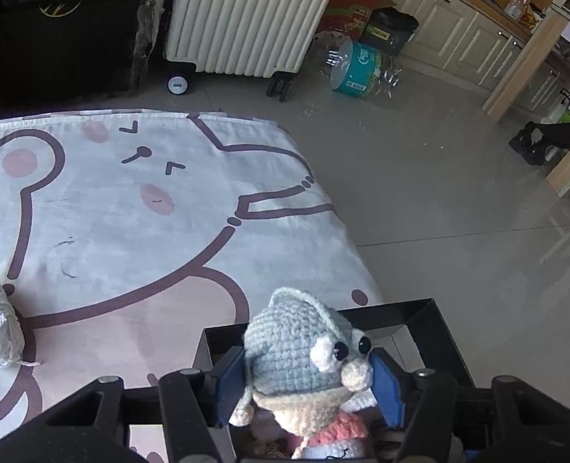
larger camera distance the point at (366, 155) or the point at (131, 332): the point at (366, 155)
larger camera distance the point at (100, 284) or the point at (103, 187): the point at (103, 187)
larger camera distance the point at (130, 94) or the point at (79, 271): the point at (130, 94)
direct distance the point at (131, 332)–the point at (100, 284): 5.3 centimeters
